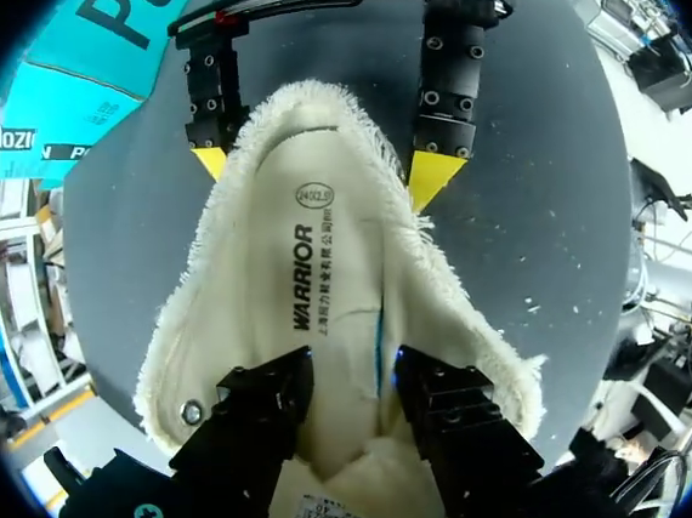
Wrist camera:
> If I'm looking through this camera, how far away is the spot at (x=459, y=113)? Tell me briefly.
6.9 cm from the camera.
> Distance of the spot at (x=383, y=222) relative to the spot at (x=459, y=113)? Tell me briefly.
About 5.7 cm, straight-line.
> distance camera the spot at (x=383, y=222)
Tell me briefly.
Roughly 11.0 cm.
